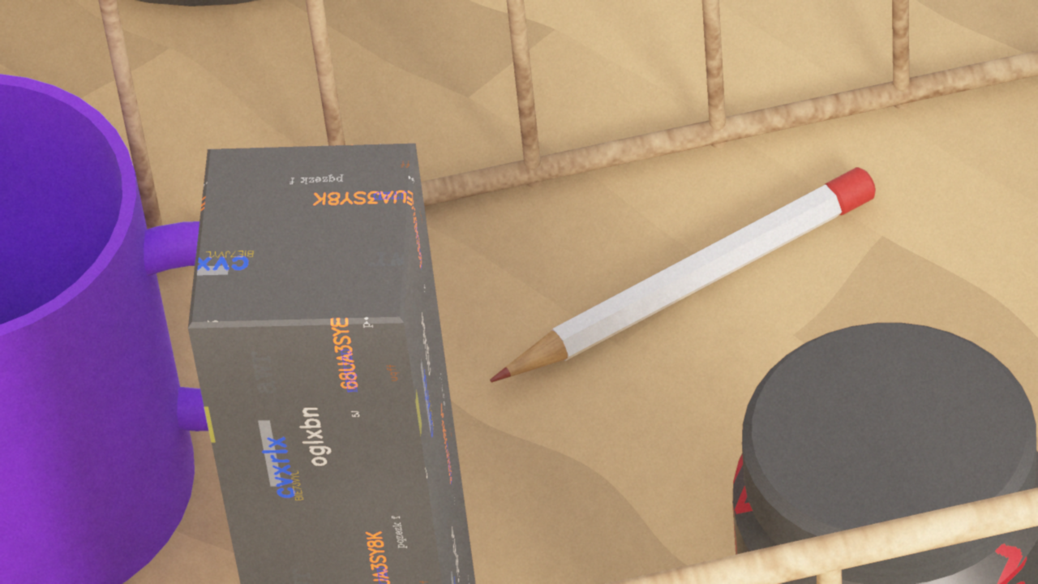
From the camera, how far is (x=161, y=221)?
3.381 feet

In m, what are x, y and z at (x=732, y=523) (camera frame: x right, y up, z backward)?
(0.049, -0.054, -0.975)

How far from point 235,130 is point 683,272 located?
129mm

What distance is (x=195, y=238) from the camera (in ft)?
3.055

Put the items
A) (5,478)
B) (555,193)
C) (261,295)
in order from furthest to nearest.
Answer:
(555,193)
(5,478)
(261,295)

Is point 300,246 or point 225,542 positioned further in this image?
point 225,542

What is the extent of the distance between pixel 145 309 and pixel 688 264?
14.7 cm

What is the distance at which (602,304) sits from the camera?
1010 mm

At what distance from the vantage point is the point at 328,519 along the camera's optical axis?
81.3 centimetres

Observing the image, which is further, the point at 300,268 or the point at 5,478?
the point at 5,478

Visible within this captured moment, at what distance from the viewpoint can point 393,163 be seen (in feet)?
2.603

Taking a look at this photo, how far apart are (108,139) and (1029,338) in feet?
0.749

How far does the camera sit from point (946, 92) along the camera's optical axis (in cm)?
105.4

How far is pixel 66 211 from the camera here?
3.206ft

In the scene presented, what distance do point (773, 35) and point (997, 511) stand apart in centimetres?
39.9

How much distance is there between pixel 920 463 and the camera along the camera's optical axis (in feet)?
2.644

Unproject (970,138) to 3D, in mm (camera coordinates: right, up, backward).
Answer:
(112, 38, -1049)
